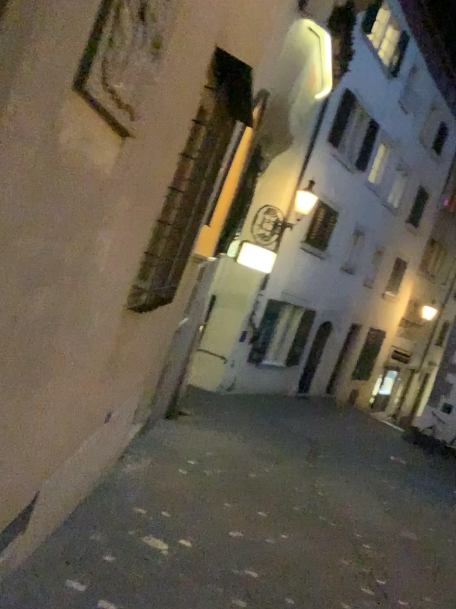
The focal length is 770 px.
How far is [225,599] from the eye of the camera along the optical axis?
4492 millimetres

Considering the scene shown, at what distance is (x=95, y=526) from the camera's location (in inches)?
190

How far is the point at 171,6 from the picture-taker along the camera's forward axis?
9.16ft

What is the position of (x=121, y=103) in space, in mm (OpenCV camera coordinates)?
(-338, -638, 2461)

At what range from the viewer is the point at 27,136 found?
1840 mm

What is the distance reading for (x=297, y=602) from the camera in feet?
16.2

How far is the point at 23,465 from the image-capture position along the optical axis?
10.8 ft

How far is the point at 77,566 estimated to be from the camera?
4.08m

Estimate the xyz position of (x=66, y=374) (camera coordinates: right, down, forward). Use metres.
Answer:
(-0.70, 0.31, 3.43)

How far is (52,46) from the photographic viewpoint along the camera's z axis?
179 cm

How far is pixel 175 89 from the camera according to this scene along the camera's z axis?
11.6ft

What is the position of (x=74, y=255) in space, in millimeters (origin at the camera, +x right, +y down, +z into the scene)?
(-544, -174, 2767)
